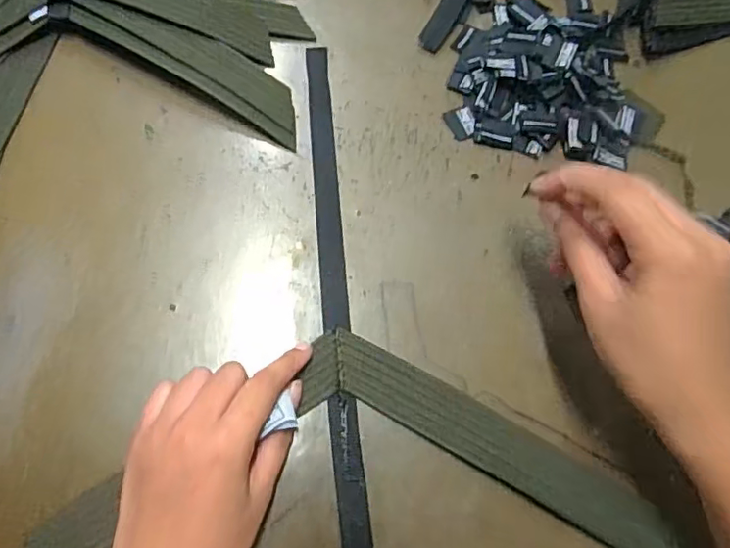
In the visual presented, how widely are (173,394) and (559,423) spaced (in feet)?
0.712

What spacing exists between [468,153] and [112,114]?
0.837 ft

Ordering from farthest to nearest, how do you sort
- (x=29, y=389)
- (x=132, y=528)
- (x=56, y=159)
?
(x=56, y=159) > (x=29, y=389) > (x=132, y=528)

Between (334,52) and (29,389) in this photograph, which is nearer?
(29,389)

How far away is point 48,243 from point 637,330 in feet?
1.104

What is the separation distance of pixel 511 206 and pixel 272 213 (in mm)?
161

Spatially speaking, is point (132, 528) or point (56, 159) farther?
point (56, 159)

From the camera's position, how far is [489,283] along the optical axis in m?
0.378

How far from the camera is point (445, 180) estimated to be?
394 millimetres

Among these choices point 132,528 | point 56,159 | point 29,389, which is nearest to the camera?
point 132,528

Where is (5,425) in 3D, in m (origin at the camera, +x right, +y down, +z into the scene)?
(-0.209, 0.087, 0.314)

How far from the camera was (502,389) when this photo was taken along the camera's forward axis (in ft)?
1.171

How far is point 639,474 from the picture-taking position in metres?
0.354

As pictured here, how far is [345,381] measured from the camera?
0.345 m

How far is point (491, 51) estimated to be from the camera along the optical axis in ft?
1.361

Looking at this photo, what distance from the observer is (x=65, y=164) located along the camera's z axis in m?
0.359

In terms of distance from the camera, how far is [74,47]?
374mm

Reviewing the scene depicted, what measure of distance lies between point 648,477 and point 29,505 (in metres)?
0.340

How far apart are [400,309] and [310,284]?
58mm

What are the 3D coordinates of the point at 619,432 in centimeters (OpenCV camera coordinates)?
(14.0, 8.6, 35.7)

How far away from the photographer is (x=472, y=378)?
1.172 feet

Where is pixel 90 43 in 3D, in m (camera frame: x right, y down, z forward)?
(-0.203, -0.170, 0.375)

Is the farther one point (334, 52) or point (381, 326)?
point (334, 52)
